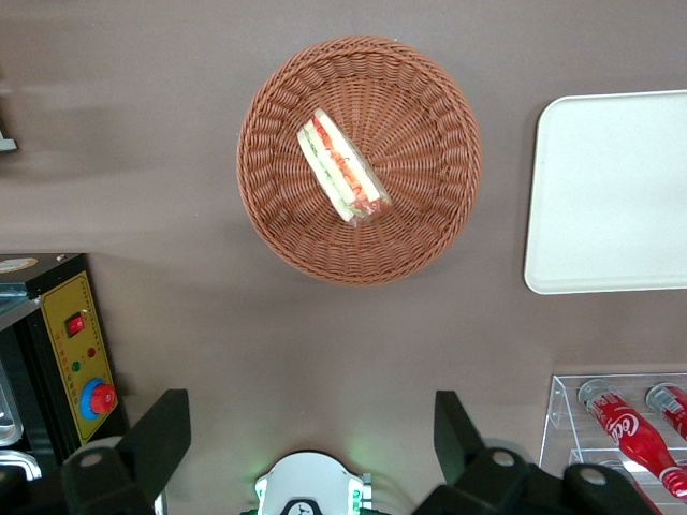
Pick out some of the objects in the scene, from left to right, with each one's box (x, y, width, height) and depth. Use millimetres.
1. brown wicker basket: [237, 36, 244, 249]; 520 mm
2. wrapped sandwich: [297, 109, 95, 117]; 454 mm
3. white rectangular tray: [525, 90, 162, 204]; 561 mm
4. clear plastic container: [539, 373, 148, 142]; 688 mm
5. red cola bottle: [579, 379, 108, 120]; 553 mm

